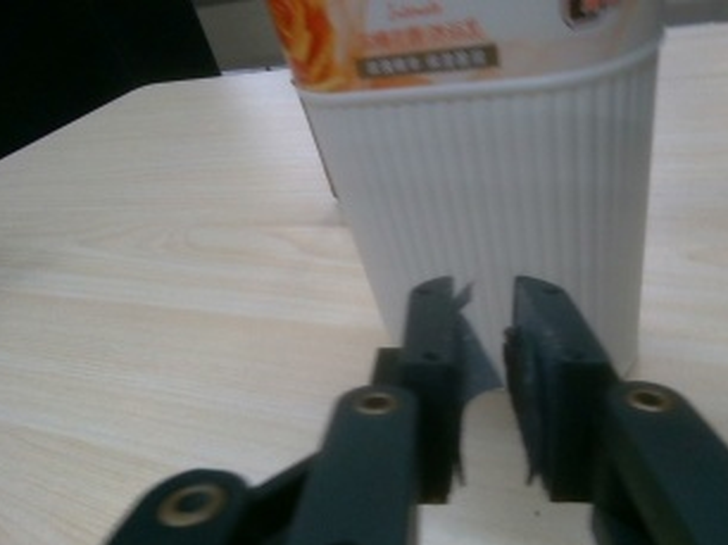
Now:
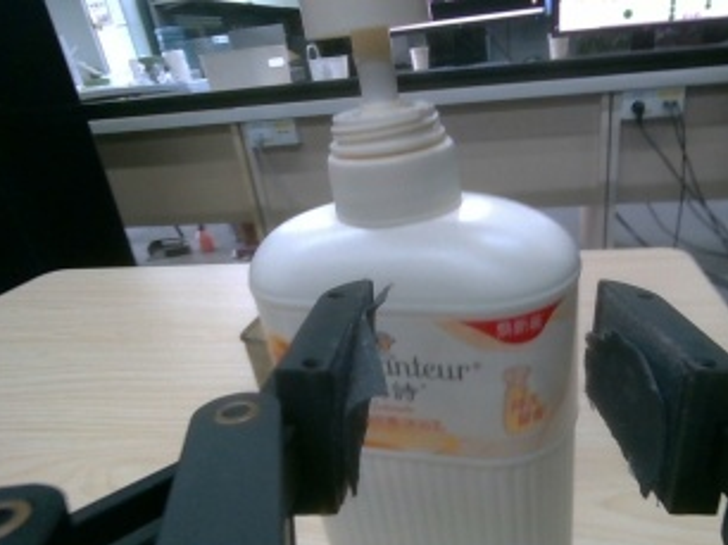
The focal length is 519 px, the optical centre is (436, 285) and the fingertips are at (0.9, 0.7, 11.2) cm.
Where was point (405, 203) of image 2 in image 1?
out of view
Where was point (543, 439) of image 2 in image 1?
[617, 42]
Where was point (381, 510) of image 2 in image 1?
[409, 174]
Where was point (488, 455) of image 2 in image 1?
[542, 70]
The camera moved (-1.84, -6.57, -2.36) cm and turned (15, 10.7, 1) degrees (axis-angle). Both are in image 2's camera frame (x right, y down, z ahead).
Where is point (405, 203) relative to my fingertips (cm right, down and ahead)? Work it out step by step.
In image 1: out of view, so can't triangulate
Estimated depth: about 13.5 cm
Right of the camera = (x - centre x) * depth / focal length = (405 - 436) * 13.5 / 519 = -0.8 cm
Down from the camera = (y - centre y) * depth / focal length = (203 - 285) * 13.5 / 519 = -2.1 cm
Offset = (right, down, depth) - fingertips = (-0.8, -2.1, 13.5) - (0.9, 0.7, 11.2) = (-1.7, -2.8, 2.3) cm
Between the fingers? no
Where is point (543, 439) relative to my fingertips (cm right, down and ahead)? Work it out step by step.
In image 1: (617, 42)
Lens distortion: small
Corrected for the turn = (617, 42) rotated by (-15, -10.7, -1) degrees = (501, 198)
Parallax in y = 198 - 439 = -241 px
Pixels from centre = 198 - 285 = -87 px
Depth = (focal length * move down - pixels from centre * move ahead) / parallax = (519 * (-6.57) - (-87) * (-2.36)) / (-241) = (-3409.83 - 205.32) / (-241) = -3615.15 / (-241) = 15.0 cm
Right of the camera = (x - centre x) * depth / focal length = (543 - 436) * 15.0 / 519 = 3.1 cm
Down from the camera = (y - centre y) * depth / focal length = (439 - 285) * 15.0 / 519 = 4.5 cm
Offset = (right, down, depth) - fingertips = (3.1, 4.5, 15.0) - (0.9, 0.7, 11.2) = (2.2, 3.8, 3.8) cm
Between the fingers? no
